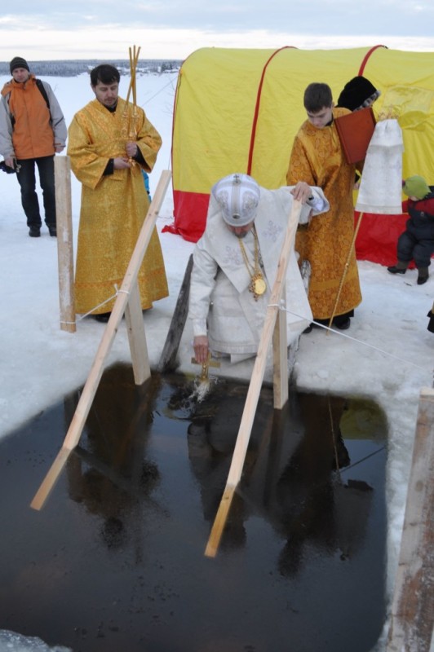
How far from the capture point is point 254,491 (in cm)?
297

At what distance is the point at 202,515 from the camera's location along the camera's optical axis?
279cm

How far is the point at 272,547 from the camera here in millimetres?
2607

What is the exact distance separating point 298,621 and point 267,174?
16.2ft

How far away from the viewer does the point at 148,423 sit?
354 cm

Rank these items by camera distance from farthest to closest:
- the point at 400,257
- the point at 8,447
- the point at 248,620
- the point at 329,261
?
the point at 400,257 → the point at 329,261 → the point at 8,447 → the point at 248,620

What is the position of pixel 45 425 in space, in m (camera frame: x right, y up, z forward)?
(-0.93, -0.54, 3.50)

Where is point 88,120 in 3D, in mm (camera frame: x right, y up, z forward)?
(-870, 1395, 4383)

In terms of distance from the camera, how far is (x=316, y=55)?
646 centimetres

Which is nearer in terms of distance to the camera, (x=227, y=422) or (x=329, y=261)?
(x=227, y=422)

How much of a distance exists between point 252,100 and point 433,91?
244 cm

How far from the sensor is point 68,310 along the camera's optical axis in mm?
4586

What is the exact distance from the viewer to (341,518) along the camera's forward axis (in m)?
2.78

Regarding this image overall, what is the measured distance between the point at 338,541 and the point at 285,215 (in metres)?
1.92

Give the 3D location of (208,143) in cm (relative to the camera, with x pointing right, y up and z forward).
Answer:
(-9, 190, 671)

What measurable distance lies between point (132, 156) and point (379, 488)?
2.80m

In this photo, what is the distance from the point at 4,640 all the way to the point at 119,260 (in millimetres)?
2992

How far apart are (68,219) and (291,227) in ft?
6.30

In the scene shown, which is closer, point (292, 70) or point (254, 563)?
point (254, 563)

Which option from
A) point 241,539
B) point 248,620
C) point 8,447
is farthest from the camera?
point 8,447

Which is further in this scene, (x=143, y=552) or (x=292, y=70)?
(x=292, y=70)

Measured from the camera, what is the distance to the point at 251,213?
3486mm

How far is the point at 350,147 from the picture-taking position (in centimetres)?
419
